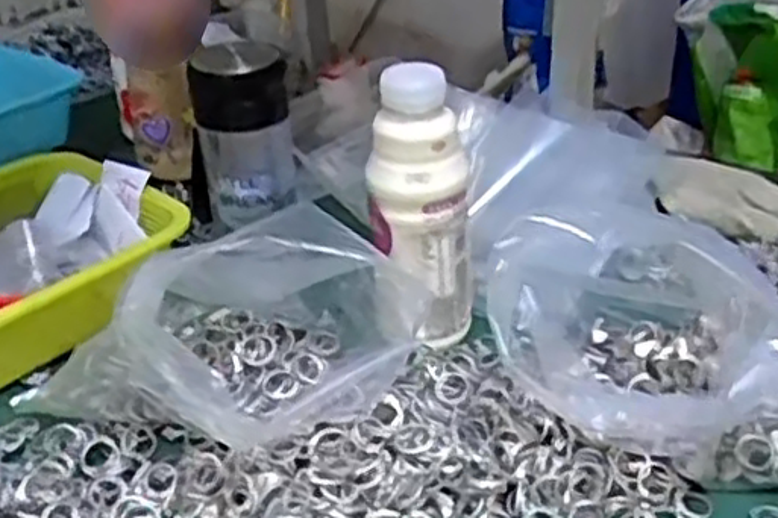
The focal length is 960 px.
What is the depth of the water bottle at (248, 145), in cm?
69.7
